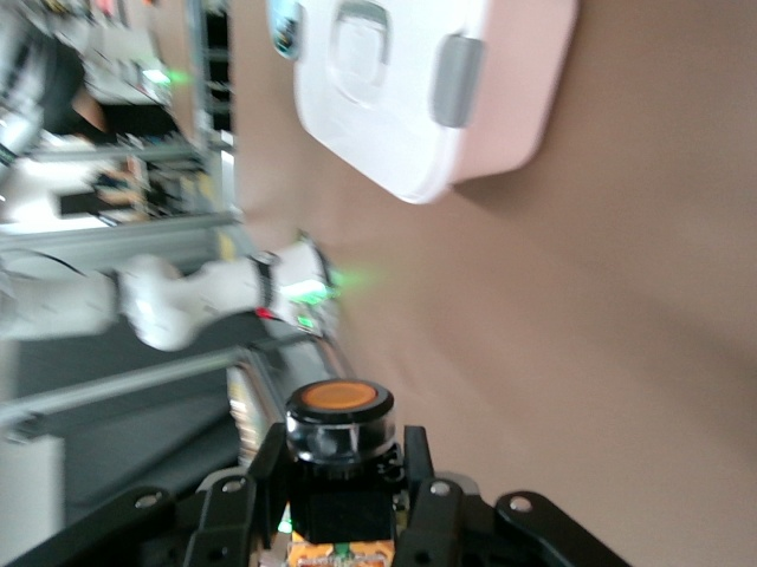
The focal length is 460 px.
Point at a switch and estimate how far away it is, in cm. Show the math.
Position in the image: (338, 434)
Opposite edges: (287, 428), (394, 423)
Span in the image = sqrt((394 - 287)^2 + (428 - 423)^2) = 107 px
True span ≈ 3.2 cm
Distance = focal length * true span / span in the image = 460 * 3.2 / 107 = 13.8 cm
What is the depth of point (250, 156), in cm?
137.0
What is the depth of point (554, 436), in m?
0.528
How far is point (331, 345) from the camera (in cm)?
107.8
